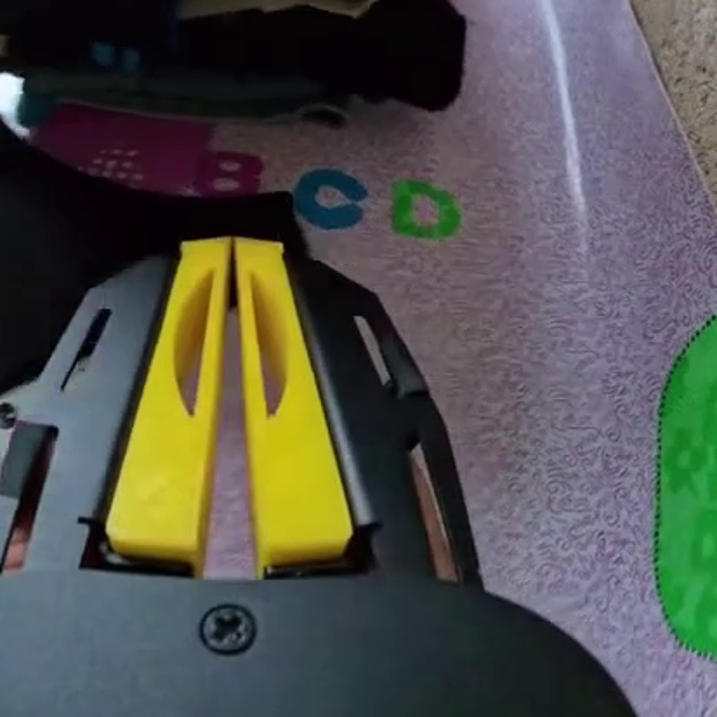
Does the point at (594, 134) lie beyond 500 millimetres of the camera? Answer yes or no. No
Are the camera and the point at (138, 4) less than 300 millimetres apart? Answer yes or no. Yes
Say which is more distant from the camera: the point at (554, 103) or the point at (91, 157). Reply in plain English. Measured from the camera, the farther of the point at (554, 103) and the point at (91, 157) is the point at (554, 103).
how far the point at (594, 134) from the point at (138, 4)
(Unit: mm) Reply in plain English. The 3D distance between the point at (594, 134) and the point at (138, 4) comes to 328 millimetres.
How far back from the lens is the point at (650, 393) (mm)? Reply in plain English. From the viewpoint of this photo, the point at (650, 393) is 281 millimetres away.
Determine the distance from the point at (554, 103) to the point at (72, 132). (Unit: mm) Reply in plain English. The point at (554, 103) and the point at (72, 132) sit about 403 millimetres from each other.
So how far away from us is the point at (72, 132) in this picture (mm)? Reply in plain English. The camera sees the point at (72, 132) at a depth of 314 millimetres.
Estimate the distance from the camera to the point at (610, 381). (Unit: mm) Reply in plain English. The point at (610, 381) is at a depth of 290 millimetres.
